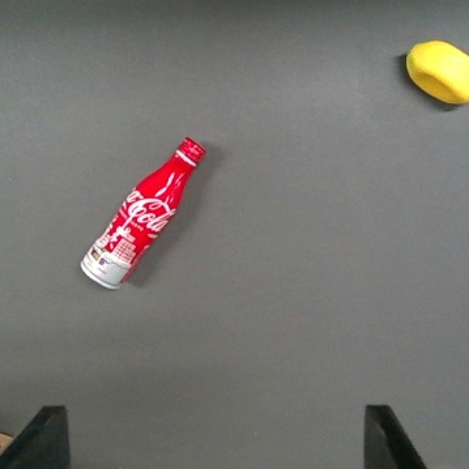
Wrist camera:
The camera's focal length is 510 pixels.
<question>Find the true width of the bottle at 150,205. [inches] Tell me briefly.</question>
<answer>A grasp on the bottle at 150,205 requires a jaw opening of about 2.0 in.</answer>
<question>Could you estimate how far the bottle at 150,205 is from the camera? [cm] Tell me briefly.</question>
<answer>In this image, the depth of the bottle at 150,205 is roughly 53.5 cm.</answer>
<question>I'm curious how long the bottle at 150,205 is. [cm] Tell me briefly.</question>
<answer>Based on the photo, the length of the bottle at 150,205 is estimated at 19.1 cm.</answer>
